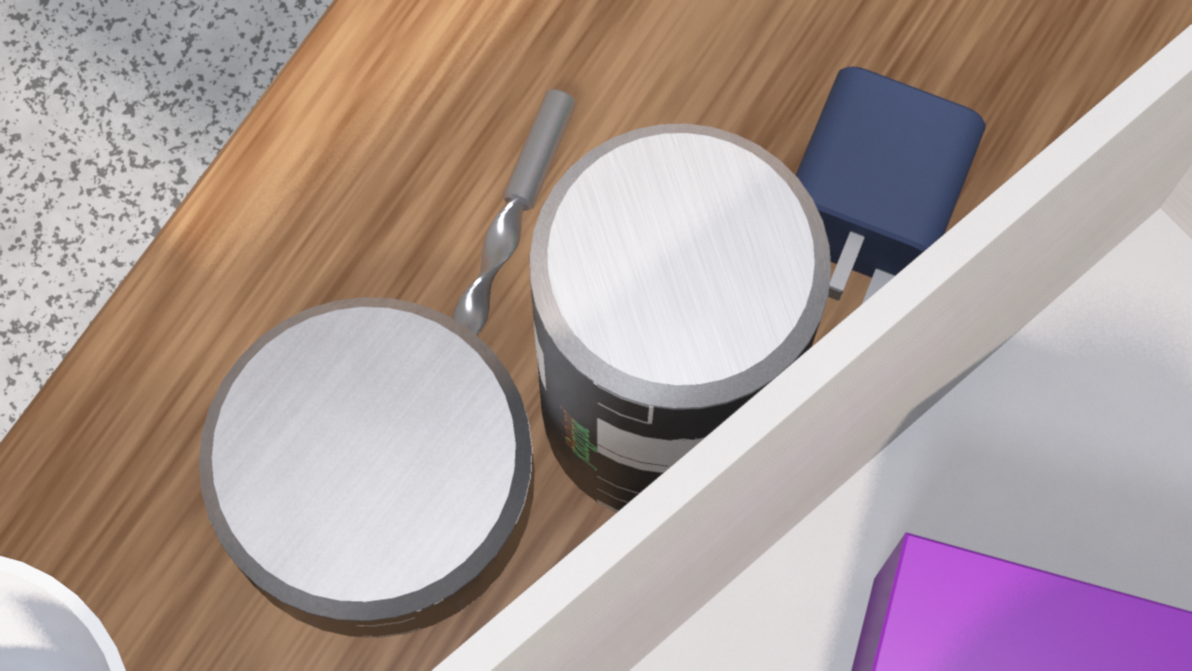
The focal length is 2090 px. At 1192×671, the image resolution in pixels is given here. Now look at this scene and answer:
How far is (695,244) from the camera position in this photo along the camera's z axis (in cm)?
45.5

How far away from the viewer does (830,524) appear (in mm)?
558

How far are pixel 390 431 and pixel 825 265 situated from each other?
133 millimetres

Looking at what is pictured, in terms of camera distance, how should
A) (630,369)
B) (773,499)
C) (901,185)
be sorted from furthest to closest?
(901,185), (773,499), (630,369)

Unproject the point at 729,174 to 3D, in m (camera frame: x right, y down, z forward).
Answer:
(0.029, -0.035, 0.460)

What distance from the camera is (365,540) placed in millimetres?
524

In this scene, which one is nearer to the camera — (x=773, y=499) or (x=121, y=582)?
(x=773, y=499)

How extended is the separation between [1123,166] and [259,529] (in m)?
0.23

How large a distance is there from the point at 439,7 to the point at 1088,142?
0.25m

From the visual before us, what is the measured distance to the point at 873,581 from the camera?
553 mm

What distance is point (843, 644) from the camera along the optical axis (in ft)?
1.80

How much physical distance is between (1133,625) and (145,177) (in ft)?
3.75

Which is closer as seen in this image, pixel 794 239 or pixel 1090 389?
pixel 794 239

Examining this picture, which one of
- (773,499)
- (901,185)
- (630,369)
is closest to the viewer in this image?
(630,369)

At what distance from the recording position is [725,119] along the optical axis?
59.6cm

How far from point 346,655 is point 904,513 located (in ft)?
0.50

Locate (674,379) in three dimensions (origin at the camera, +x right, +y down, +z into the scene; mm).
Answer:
(17, 9, 446)

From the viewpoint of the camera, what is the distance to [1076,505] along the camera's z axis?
0.56 m

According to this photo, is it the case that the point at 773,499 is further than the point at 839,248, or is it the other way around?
the point at 839,248

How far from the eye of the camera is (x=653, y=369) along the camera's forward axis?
17.58 inches

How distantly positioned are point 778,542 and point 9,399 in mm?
1024

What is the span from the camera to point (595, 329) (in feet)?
1.47

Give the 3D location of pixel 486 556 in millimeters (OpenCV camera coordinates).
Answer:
(-27, 56, 525)
